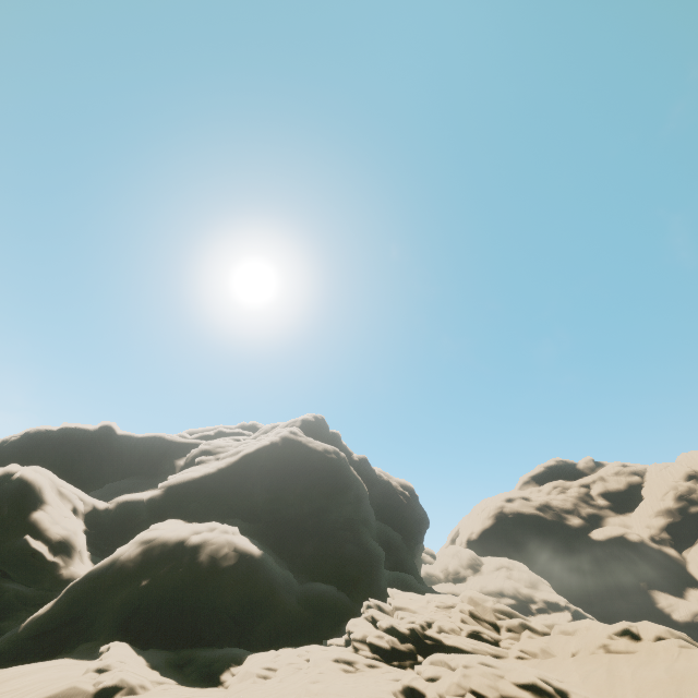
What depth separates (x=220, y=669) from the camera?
1606 cm

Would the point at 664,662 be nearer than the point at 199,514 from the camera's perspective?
Yes

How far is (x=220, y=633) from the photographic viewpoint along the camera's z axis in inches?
768

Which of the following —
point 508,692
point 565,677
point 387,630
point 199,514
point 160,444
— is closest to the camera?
point 508,692

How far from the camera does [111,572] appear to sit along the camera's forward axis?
20.7 metres

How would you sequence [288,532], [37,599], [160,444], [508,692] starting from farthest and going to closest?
[160,444] > [288,532] > [37,599] > [508,692]

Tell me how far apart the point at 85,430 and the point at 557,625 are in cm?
5420

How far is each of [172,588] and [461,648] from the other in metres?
15.4

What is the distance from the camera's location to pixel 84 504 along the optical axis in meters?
29.6

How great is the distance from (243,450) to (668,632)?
3657 centimetres

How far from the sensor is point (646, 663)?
1045cm

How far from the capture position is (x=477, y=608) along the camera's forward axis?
57.5ft

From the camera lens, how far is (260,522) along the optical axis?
111 ft

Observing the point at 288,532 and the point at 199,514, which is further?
the point at 288,532

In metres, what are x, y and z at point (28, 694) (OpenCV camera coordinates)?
(-11.27, 12.15, 12.29)

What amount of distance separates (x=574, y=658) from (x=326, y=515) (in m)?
28.7

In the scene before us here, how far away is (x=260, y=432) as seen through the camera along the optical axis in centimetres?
5731

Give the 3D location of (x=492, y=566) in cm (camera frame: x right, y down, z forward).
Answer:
(3254, 4937, 7919)

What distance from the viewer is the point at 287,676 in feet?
45.4

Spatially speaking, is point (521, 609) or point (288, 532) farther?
point (521, 609)

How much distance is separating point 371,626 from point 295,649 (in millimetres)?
4022

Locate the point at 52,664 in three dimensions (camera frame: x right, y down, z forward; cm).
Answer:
(-1263, 1347, 1489)

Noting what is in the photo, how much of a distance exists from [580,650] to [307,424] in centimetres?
4554
